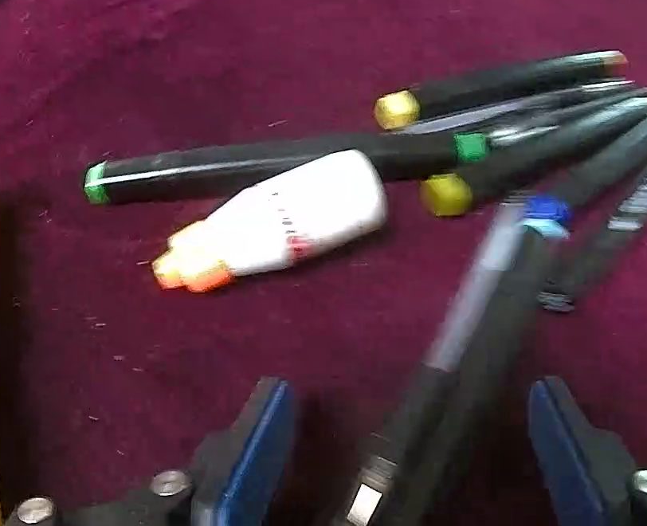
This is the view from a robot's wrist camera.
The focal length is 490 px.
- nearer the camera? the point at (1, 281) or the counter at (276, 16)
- Closer: the point at (1, 281)
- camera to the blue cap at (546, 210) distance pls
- Close to 0.150 m.
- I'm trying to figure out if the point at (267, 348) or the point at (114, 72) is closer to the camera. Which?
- The point at (267, 348) is nearer the lens.
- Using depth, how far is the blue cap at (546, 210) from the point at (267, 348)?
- Somewhere around 0.099 m.
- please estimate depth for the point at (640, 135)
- Roughly 0.175 m from the viewpoint.
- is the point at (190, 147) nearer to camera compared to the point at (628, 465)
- no
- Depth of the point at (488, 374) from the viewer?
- Maybe 0.121 m.
